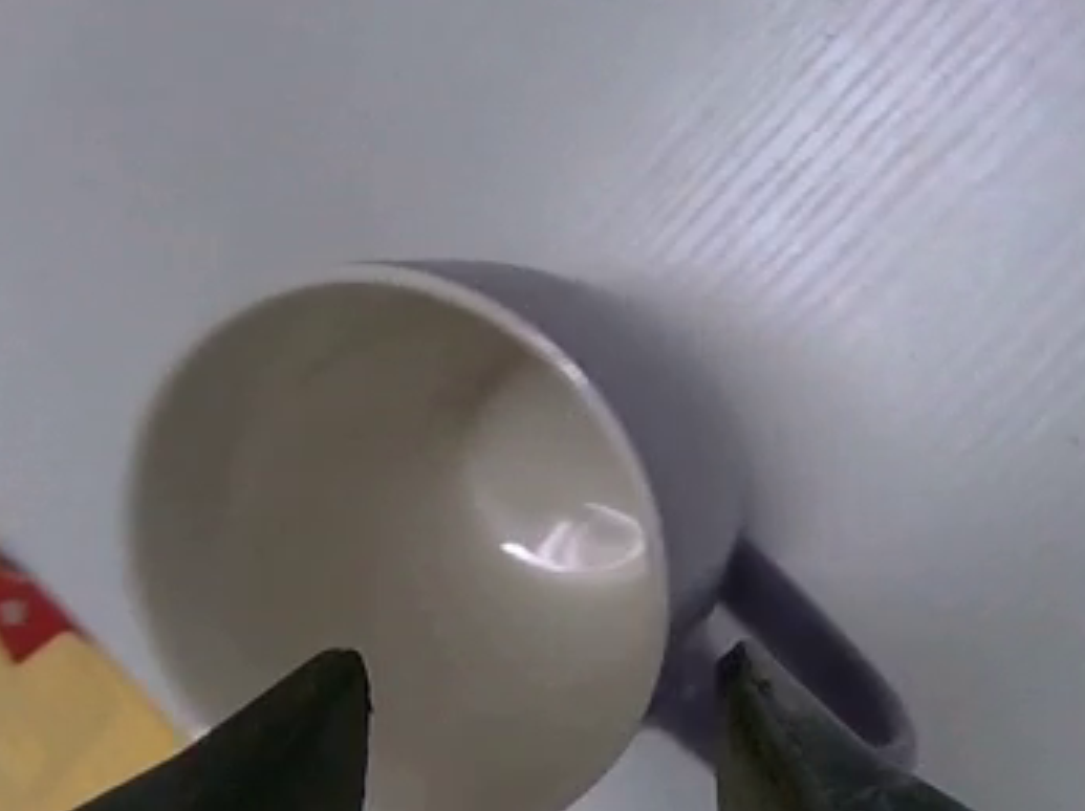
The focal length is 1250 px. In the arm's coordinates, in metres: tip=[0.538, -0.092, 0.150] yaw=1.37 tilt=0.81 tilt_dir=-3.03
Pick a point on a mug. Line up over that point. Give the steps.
Mug: at (445, 469)
Going straight down, the gripper lands at: (721, 555)
Gap right in the image ≈ -0.050 m
Gap up in the image ≈ 0.018 m
Image right, in the arm's axes = (cos(yaw), sin(yaw)) = (cos(1.37), sin(1.37)) = (0.199, 0.980)
Image up, in the arm's axes = (-sin(yaw), cos(yaw)) = (-0.980, 0.199)
Move = gap right × image right + gap up × image up = -0.050 × (0.199, 0.980) + 0.018 × (-0.980, 0.199) = (-0.028, -0.045) m
Target = tip + move = (0.538, -0.092) + (-0.028, -0.045) = (0.510, -0.137) m
Length of the move = √((-0.028)² + (-0.045)²) = 0.053 m
Lined up to begin with (within 0.02 m)? 0.053 ≥ 0.02, so no
